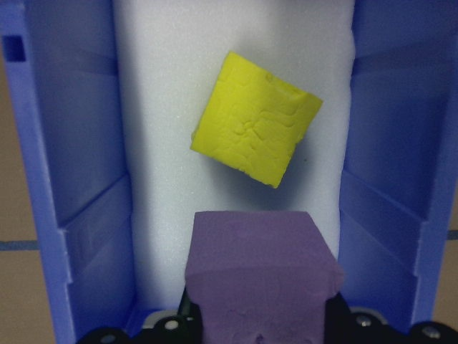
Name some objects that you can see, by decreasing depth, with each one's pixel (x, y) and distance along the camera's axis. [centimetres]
1. white foam sheet: [172, 53]; 23.9 cm
2. yellow foam block: [252, 122]; 19.3 cm
3. blue plastic bin: [400, 172]; 18.5 cm

